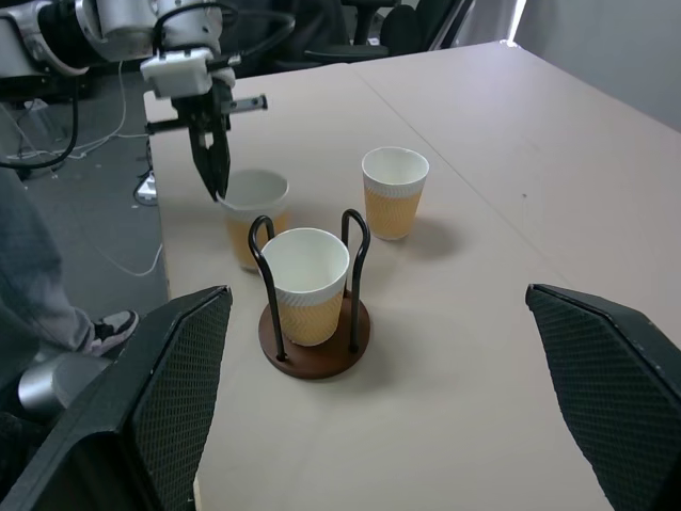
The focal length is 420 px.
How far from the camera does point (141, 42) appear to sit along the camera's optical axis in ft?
1.24

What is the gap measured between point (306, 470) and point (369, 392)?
3.16 inches

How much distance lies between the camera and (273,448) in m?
0.32

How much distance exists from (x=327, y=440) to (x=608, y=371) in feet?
0.94

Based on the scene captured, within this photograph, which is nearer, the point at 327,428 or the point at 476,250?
the point at 327,428

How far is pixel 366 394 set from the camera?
0.35 m

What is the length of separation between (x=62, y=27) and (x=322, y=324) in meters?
0.36

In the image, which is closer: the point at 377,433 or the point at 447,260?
the point at 377,433

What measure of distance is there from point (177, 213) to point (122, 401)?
0.49m

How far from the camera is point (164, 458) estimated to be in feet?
0.21

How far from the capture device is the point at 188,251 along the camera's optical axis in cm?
46.9

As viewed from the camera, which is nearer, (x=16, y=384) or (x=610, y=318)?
(x=610, y=318)

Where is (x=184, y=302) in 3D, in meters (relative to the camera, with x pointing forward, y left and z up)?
(0.085, 0.032, -0.010)

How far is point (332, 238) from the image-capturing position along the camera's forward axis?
340 mm

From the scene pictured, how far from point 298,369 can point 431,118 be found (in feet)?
1.64

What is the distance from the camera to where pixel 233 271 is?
0.45 metres

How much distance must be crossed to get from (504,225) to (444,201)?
3.07 inches

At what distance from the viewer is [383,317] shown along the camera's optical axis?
0.41 meters

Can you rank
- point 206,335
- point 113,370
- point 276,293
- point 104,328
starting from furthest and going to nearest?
point 104,328
point 276,293
point 206,335
point 113,370

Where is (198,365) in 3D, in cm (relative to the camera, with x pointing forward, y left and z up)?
(8.0, 2.7, -2.1)

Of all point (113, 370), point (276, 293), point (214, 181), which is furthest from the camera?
point (214, 181)

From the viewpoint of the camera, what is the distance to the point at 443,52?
35.41 inches

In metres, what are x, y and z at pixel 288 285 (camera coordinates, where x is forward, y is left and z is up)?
(0.360, 0.044, -0.026)
